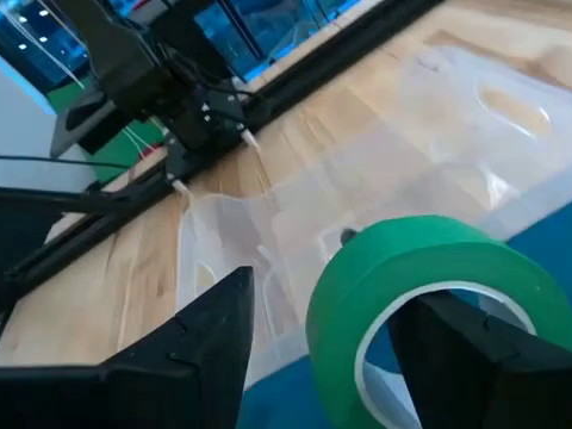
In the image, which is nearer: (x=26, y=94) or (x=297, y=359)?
(x=297, y=359)

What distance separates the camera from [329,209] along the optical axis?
0.31 meters

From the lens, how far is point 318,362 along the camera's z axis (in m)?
0.09

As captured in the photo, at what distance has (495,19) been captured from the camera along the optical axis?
36.5 centimetres

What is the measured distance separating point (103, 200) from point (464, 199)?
44.7cm

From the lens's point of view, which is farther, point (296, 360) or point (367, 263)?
point (296, 360)

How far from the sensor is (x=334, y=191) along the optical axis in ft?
1.07

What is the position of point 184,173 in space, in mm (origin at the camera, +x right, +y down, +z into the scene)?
(-129, -52, 488)

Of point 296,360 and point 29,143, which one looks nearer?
point 296,360

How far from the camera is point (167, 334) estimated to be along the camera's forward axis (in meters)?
0.07

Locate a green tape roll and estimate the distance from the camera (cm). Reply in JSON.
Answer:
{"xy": [436, 257], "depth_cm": 8.1}

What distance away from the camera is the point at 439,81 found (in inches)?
13.71

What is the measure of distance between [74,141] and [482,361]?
94.8cm

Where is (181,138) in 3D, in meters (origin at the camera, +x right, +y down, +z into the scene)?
(-0.132, -0.096, 0.486)

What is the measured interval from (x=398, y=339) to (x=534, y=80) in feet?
0.92

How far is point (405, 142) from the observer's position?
1.041 feet

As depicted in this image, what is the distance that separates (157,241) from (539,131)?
37.8cm

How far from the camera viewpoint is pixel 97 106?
861 mm
